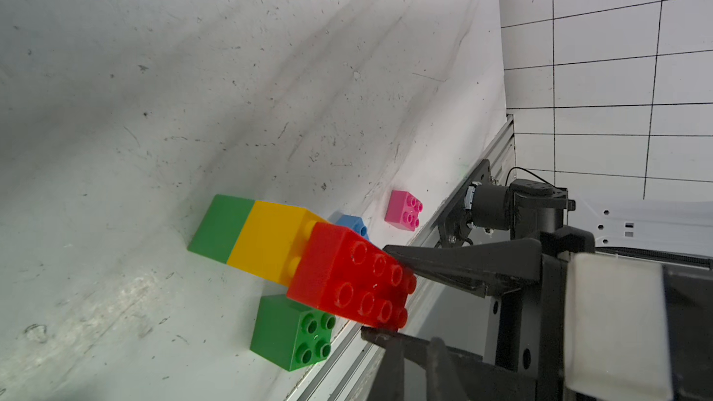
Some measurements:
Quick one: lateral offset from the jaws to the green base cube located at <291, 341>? Left by 6.7 centimetres.
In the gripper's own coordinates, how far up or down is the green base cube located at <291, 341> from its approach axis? Down by 8.7 centimetres.
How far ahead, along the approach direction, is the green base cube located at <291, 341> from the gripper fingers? 6.9 centimetres.
